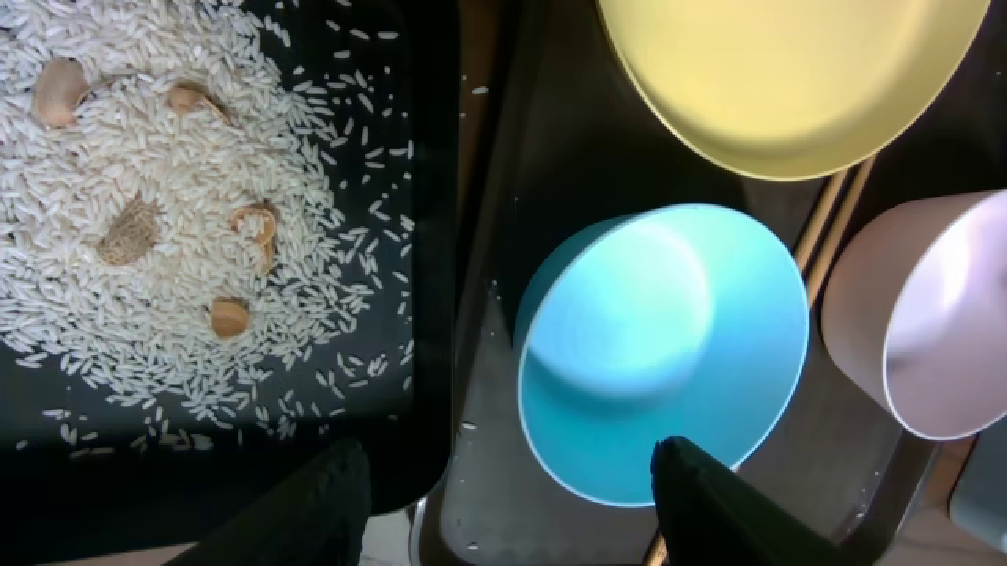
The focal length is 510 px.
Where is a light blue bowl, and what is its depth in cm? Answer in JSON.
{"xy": [663, 324], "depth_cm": 23.5}
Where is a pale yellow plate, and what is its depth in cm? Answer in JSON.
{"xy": [784, 84], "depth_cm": 21.9}
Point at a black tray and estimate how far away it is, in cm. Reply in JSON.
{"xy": [120, 502], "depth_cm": 17.3}
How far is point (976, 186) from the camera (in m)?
0.267
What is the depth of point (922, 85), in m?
0.220
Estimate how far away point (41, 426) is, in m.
0.178
